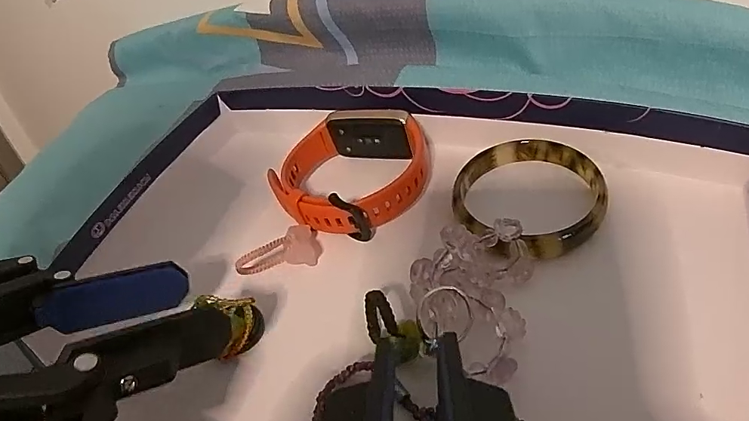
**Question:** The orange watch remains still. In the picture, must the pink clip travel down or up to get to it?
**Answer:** up

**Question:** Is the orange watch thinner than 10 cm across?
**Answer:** yes

